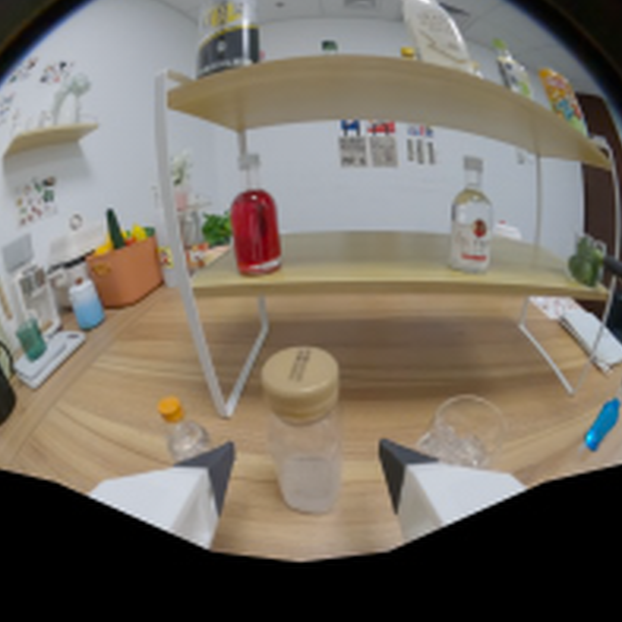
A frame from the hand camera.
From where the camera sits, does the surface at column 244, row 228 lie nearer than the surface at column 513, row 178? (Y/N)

Y.

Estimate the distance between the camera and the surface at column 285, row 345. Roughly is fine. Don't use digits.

Four hundred seventeen millimetres.

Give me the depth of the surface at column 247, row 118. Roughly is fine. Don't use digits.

Two hundred fifty-two millimetres.

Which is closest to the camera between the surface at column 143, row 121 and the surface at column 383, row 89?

The surface at column 383, row 89.

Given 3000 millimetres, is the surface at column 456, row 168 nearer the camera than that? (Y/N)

Y.

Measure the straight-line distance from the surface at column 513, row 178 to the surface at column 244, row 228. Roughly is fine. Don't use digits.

Two thousand four hundred thirty-three millimetres.

